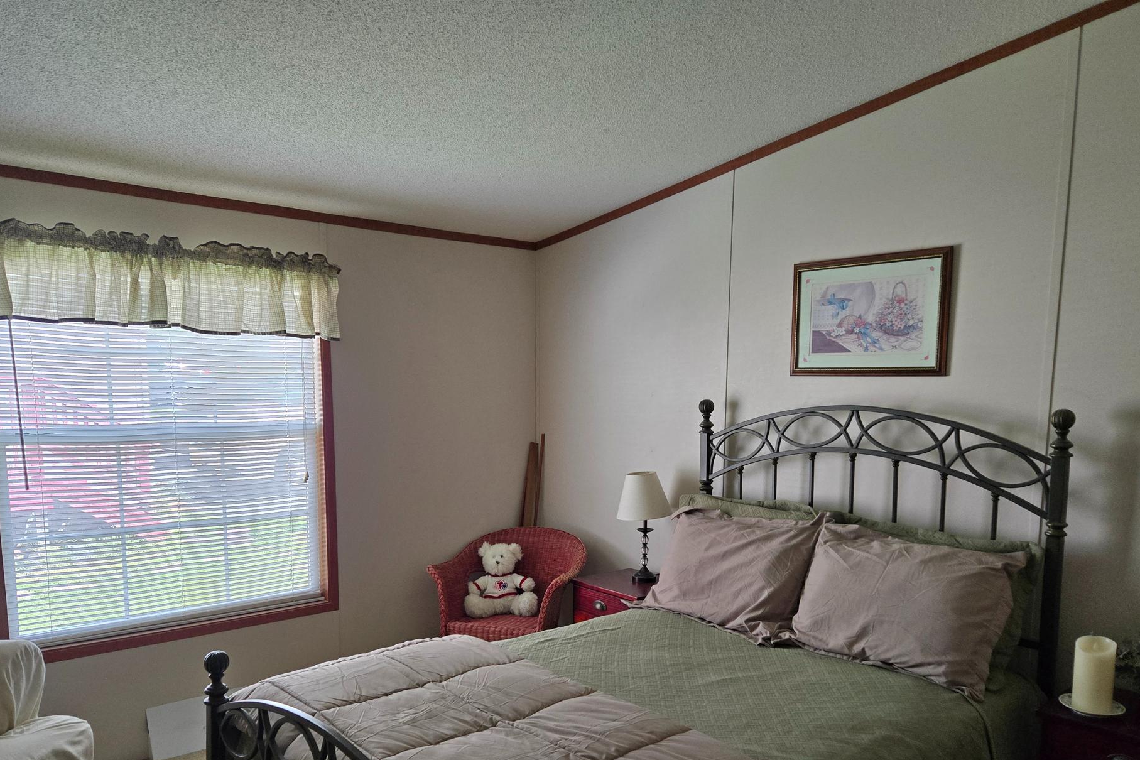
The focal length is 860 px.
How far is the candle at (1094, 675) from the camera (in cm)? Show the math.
Edges: (1096, 635), (1091, 714)
Actual size ≈ 20.9 cm
Size in the image = √((1096 - 1091)² + (714 - 635)²) = 79 px
Depth = focal length · actual size / size in the image = 860 · 20.9 / 79 = 227.5 cm
